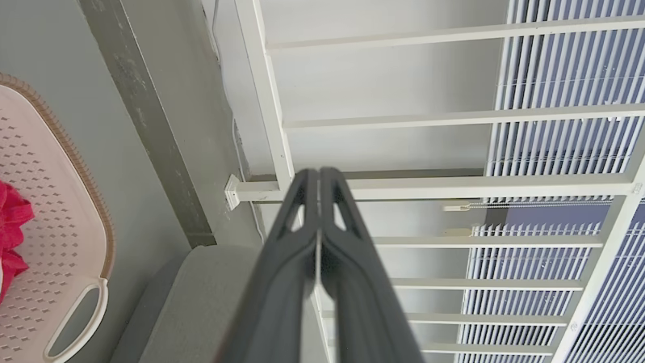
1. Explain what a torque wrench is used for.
A torque wrench is used to tighten bolts or nuts to a specific torque.
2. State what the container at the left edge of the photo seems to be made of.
Perforated, molded plastic
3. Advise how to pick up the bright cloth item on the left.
Pinch a loose fold of the fabric and lift it slowly so it doesn't snag on the rim.
4. Kindly provide the distance between pixel (x=167, y=2) and the laundry basket at (x=29, y=146). Use centimeters. Round it.
47 centimeters
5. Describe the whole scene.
The view is tilted, with dark gripper fingers reaching in from the bottom center. A pale pink basket holding bright pinkish-red fabric is on the left, with a grey surface beside it. On the right, a white barred frame stands in front of a pale wall and a window covered by slatted blinds.
6. How far from pixel (x=56, y=17) is pixel (x=642, y=332)? Use centimeters. Round it.
189 centimeters
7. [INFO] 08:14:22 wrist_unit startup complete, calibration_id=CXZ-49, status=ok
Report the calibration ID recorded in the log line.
The calibration ID is CXZ-49.
